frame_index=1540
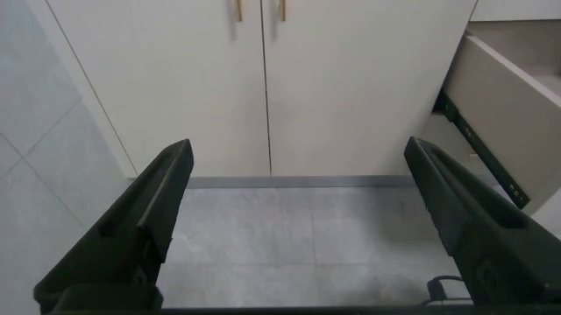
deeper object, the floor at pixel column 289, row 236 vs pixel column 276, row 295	The floor at pixel column 289, row 236
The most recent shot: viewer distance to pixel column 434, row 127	30.2 inches
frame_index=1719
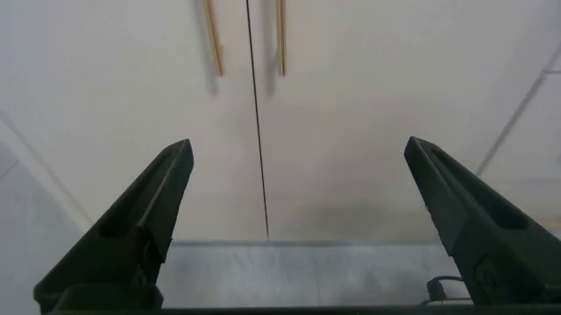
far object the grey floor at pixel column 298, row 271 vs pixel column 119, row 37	The grey floor at pixel column 298, row 271
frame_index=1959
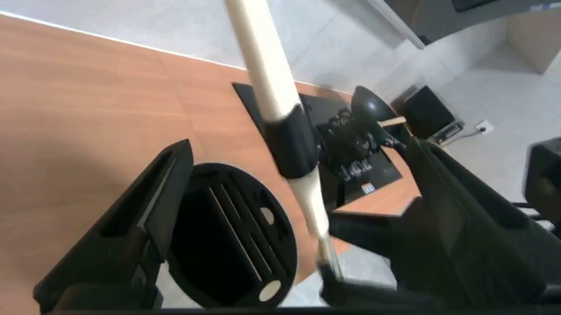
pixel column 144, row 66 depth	23.0 inches
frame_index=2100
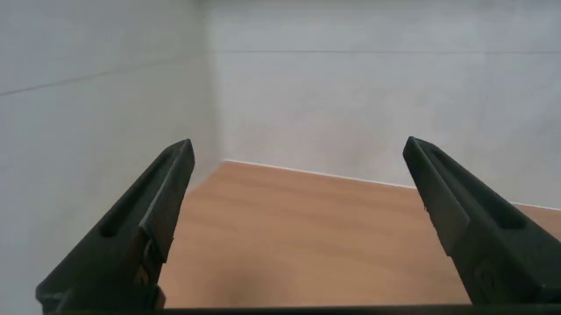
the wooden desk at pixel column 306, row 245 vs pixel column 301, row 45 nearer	The wooden desk at pixel column 306, row 245
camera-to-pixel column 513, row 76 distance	27.1 inches
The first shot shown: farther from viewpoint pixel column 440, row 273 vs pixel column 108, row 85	Pixel column 440, row 273
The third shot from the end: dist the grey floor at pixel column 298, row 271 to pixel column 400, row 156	17.8 inches
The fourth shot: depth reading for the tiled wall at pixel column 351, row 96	33.1 inches
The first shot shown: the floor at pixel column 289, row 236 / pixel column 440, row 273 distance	17.3 inches
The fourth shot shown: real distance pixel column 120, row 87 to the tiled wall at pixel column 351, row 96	24.3 inches
